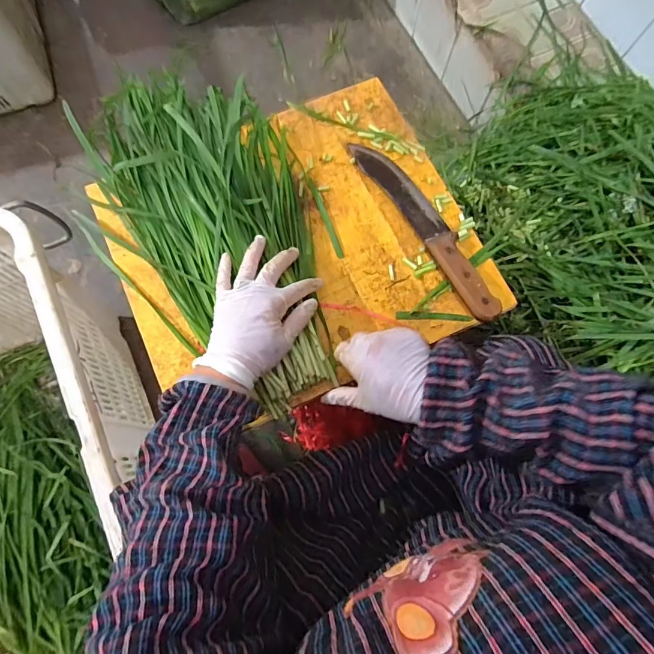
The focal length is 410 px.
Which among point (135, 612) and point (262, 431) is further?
point (262, 431)

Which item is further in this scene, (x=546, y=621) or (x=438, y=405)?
(x=438, y=405)

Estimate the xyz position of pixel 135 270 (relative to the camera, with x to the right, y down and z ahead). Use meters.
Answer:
(-0.226, -0.067, 0.490)

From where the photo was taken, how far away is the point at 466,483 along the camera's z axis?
1.531ft

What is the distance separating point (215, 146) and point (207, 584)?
46.3cm

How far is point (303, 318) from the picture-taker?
42.0 cm

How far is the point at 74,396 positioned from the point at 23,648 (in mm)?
495

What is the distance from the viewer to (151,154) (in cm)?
50.0

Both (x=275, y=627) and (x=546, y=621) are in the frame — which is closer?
(x=546, y=621)

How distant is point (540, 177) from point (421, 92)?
22.07 inches

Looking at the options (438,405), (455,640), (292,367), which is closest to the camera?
(455,640)

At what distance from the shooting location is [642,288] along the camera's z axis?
57.4cm

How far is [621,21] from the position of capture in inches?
34.54

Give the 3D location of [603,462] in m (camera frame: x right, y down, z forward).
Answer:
(0.195, 0.095, 0.291)

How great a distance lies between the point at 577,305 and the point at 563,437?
1.219 ft

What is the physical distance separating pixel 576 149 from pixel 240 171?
537mm

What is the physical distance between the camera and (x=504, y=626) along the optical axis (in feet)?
0.630

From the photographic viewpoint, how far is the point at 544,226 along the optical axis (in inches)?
26.63

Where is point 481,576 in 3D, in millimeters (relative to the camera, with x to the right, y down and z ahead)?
(84, 135, 224)

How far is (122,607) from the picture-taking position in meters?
0.272

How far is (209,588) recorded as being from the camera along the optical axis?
28.8 centimetres

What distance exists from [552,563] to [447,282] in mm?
329

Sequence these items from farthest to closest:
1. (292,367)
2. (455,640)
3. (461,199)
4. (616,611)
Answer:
(461,199), (292,367), (455,640), (616,611)
